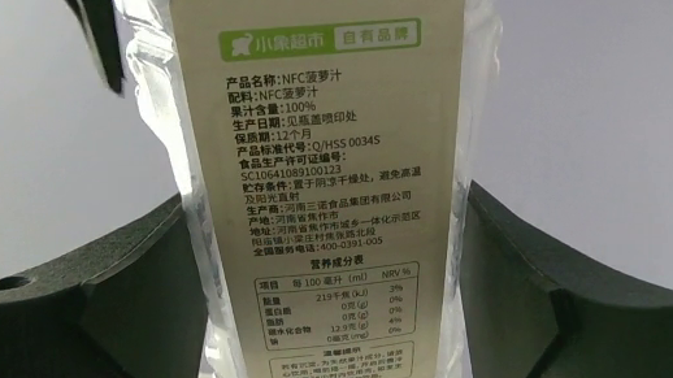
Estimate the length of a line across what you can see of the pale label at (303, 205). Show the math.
True span ~ 5.0 cm
Opposite edges: (211, 205), (450, 205)
Span in the image = 450 - 211 = 239 px
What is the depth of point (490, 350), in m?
0.10
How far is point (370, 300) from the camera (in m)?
0.12
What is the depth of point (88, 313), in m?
0.07
